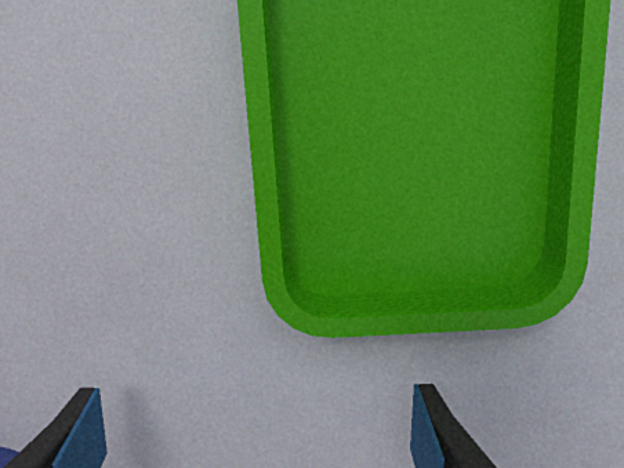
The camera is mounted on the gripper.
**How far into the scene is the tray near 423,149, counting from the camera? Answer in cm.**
The tray near 423,149 sits about 17.2 centimeters away.

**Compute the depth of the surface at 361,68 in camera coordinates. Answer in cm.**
Close to 16.5 centimeters.

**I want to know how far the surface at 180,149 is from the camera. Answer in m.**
The depth is 0.175 meters.

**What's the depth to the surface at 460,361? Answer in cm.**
That's 19.6 centimeters.

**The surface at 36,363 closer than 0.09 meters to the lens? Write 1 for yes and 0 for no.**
0

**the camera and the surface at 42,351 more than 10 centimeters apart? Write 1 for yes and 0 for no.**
1

